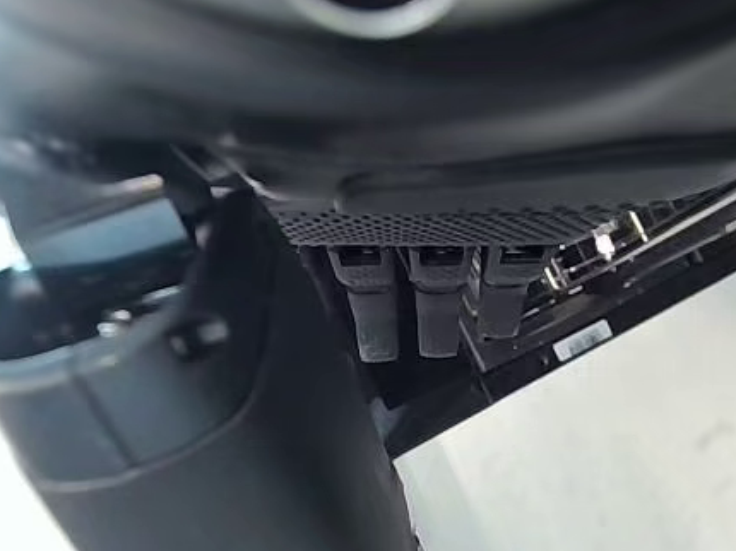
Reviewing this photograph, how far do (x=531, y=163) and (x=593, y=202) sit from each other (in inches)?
0.61

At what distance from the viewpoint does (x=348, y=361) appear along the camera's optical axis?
0.245 feet

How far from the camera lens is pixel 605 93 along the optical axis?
0.050 meters

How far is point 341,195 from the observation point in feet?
0.218

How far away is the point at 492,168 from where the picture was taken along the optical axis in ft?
0.199

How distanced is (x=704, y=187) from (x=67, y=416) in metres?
0.078

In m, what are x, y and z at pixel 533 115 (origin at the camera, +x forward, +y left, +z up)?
(0.052, -0.017, 0.016)

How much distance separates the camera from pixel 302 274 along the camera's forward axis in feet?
0.223

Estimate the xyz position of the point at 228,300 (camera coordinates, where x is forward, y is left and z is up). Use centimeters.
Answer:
(5.6, 1.5, -0.3)

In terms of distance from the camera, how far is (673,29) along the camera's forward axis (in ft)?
0.150

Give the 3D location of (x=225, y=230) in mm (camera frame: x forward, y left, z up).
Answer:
(59, 16, 5)

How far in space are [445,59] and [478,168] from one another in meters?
0.015

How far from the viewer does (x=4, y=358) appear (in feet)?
0.175

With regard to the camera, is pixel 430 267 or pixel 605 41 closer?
pixel 605 41

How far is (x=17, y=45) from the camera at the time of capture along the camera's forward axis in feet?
0.161

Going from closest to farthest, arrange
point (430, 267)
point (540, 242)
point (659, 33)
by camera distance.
point (659, 33) → point (540, 242) → point (430, 267)

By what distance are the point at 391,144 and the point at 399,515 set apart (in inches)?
2.27

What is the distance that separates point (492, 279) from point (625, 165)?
0.244 ft

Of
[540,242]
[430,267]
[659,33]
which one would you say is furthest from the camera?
[430,267]

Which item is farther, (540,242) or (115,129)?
(540,242)

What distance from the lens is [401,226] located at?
0.083 metres

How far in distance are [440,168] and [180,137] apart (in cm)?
2.8

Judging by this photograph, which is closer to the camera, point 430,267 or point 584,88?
point 584,88
